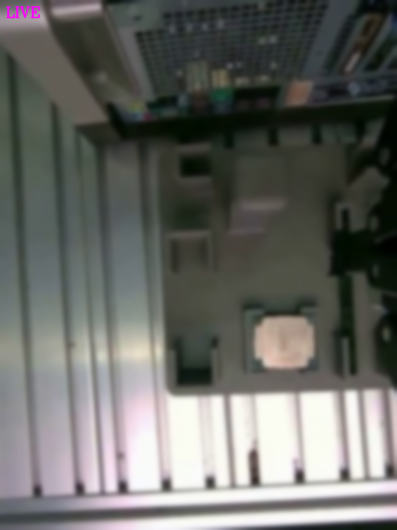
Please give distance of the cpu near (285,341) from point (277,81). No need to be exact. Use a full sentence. The real-world distance between the cpu near (285,341) and point (277,81) is approximately 21 centimetres.
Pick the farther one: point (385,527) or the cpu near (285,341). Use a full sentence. In this photo, of point (385,527) and the cpu near (285,341), the more distant one is point (385,527).
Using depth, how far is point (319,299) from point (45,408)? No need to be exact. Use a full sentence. Going straight from point (319,299) to point (45,408) covers 27 centimetres.
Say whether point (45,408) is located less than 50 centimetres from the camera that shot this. yep
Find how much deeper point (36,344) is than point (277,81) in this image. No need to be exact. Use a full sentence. Measured from the camera, point (36,344) sits behind point (277,81) by 6 centimetres.
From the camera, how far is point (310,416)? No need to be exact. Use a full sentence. Judging by eye, point (310,416) is 34 centimetres from the camera.
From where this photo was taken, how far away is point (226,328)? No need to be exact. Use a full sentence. Relative to the camera, point (226,328) sits at a depth of 34 centimetres.
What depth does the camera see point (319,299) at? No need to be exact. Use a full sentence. The camera sees point (319,299) at a depth of 33 centimetres.
